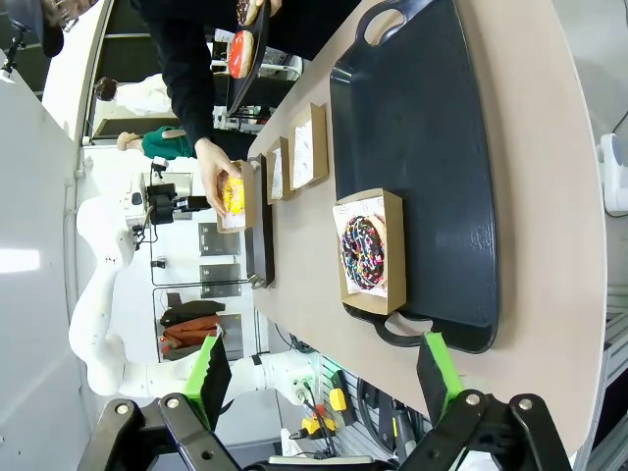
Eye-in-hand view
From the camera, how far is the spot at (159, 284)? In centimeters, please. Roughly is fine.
Approx. 419cm.
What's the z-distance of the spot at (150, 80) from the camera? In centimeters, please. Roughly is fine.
Approx. 215cm.
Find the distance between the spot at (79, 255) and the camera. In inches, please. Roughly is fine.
Approx. 150in.
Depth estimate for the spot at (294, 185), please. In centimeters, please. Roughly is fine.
Approx. 73cm.
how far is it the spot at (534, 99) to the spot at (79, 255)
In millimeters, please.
Approx. 4787mm.
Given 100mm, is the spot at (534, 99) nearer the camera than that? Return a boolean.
False
